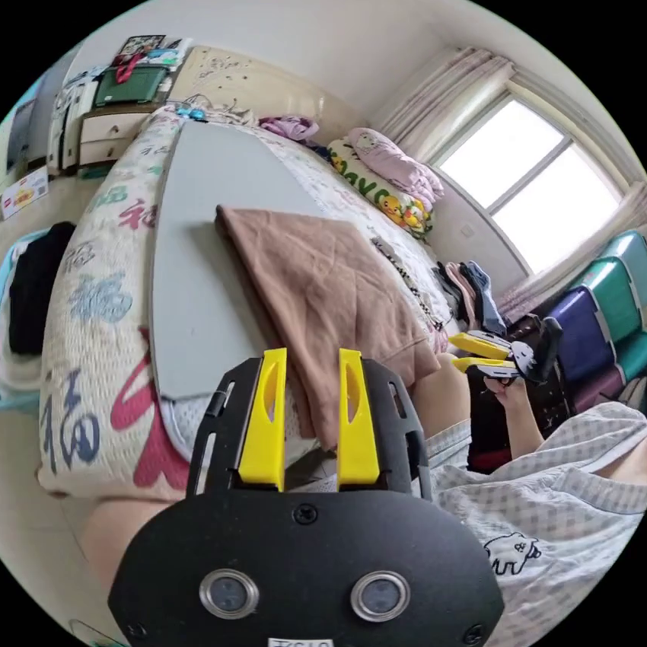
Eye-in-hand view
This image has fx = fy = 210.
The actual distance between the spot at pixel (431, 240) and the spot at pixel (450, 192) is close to 485 millimeters.
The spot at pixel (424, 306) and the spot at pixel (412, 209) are 1021 millimeters apart.
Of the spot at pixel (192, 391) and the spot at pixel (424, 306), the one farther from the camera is the spot at pixel (424, 306).
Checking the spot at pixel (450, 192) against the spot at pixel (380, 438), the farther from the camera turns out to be the spot at pixel (450, 192).
